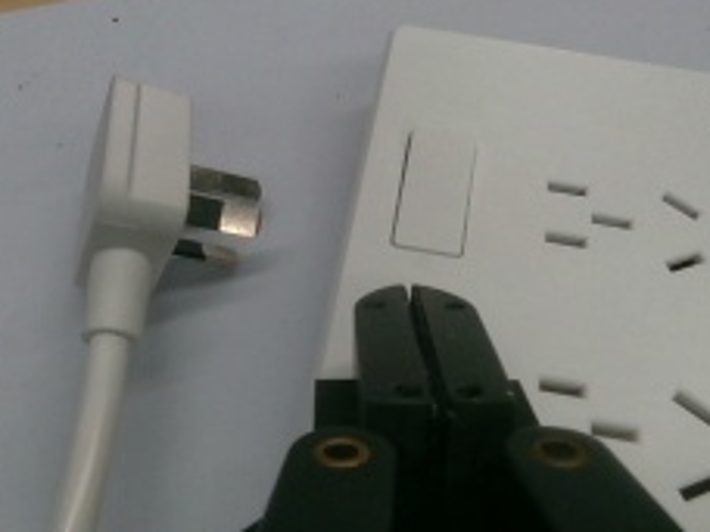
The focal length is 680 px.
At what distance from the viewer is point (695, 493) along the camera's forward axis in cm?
10.8

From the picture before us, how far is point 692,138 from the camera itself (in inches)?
5.87

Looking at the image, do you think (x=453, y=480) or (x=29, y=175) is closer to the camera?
(x=453, y=480)

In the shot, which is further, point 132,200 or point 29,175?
point 29,175

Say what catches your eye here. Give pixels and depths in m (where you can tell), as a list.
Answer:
- rocker switch (434,194): 0.136 m
- cord (88,446)
- power strip (615,290): 0.127 m

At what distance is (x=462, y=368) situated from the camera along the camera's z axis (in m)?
0.083

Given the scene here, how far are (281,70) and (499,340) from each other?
105 mm

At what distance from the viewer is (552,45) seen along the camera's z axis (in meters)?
0.199

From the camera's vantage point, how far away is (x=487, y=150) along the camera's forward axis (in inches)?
5.67

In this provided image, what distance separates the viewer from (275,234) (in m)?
0.160

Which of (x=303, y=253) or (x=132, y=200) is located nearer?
(x=132, y=200)

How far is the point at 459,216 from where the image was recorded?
134mm

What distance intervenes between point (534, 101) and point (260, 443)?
0.311ft

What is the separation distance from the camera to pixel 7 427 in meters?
0.132

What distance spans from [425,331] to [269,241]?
73mm

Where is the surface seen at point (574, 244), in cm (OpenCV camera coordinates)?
(4.3, -0.4, 13.3)

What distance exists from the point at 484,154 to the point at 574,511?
0.310 ft

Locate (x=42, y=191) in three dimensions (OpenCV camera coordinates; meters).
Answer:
(-0.076, -0.018, 0.162)
